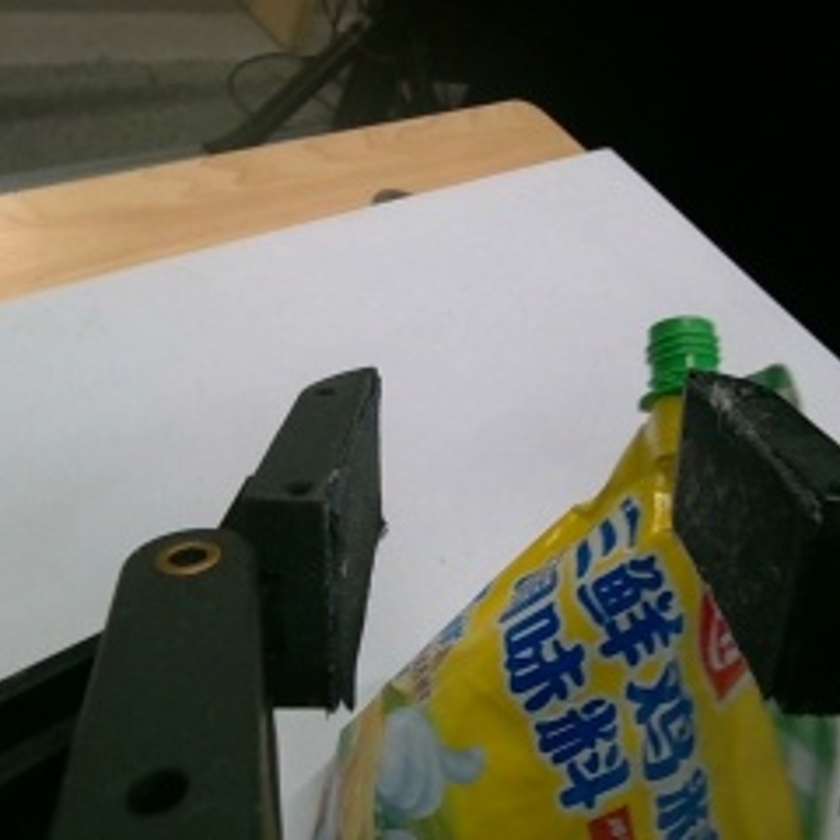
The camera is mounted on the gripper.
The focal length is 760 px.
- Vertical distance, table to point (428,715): 87 mm.
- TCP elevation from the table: 190 mm.
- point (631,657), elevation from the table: 137 mm.
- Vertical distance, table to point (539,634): 123 mm.
